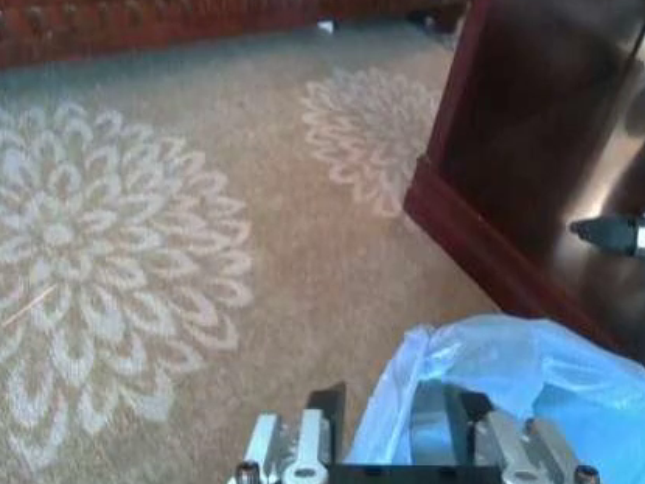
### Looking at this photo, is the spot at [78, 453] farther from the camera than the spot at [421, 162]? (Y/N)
N

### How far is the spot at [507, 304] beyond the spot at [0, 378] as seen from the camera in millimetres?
208 millimetres

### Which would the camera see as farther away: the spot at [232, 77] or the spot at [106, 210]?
the spot at [232, 77]

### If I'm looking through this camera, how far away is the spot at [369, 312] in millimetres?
651 millimetres

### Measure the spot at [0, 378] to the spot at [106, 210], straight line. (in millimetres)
206 millimetres

